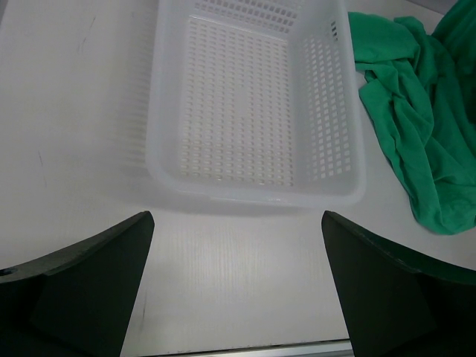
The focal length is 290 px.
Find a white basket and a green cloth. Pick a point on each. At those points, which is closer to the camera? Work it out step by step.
White basket: pixel (253, 122), depth ~ 44.4 cm
Green cloth: pixel (410, 96), depth ~ 52.7 cm
Compare the depths: 44.4 < 52.7
Closer: white basket
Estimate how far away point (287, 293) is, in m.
0.398
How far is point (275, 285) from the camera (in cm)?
39.5
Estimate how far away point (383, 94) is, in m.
0.543
